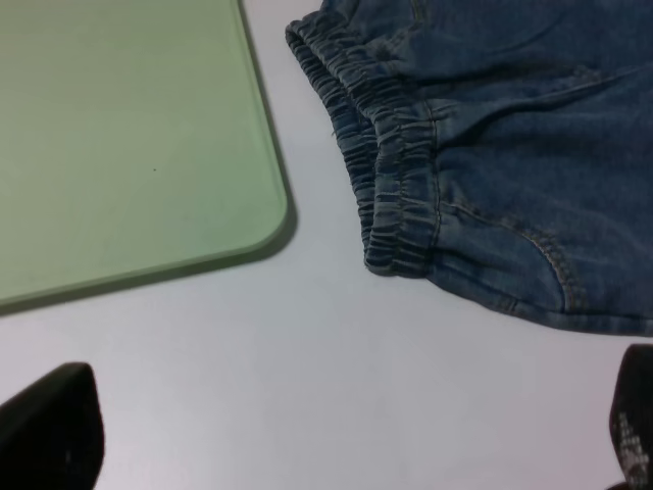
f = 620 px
the waistband at x=393, y=184 camera distance (centimeters):
41.7
distance from camera to the point at x=278, y=212 (centimeters):
41.5
the point at x=462, y=278 depth (from camera) (centimeters):
38.2
dist the point at x=414, y=420 to the waistband at x=393, y=184 (centimeters):
15.4
larger camera distance the point at x=146, y=27 or the point at x=88, y=262:
point at x=146, y=27
point-to-point distance the point at x=278, y=212–the point at x=462, y=278 (centimeters):
12.8
lens-to-point at x=414, y=420 distance (centimeters):
35.1
depth to the point at x=174, y=349 (centimeters):
37.4
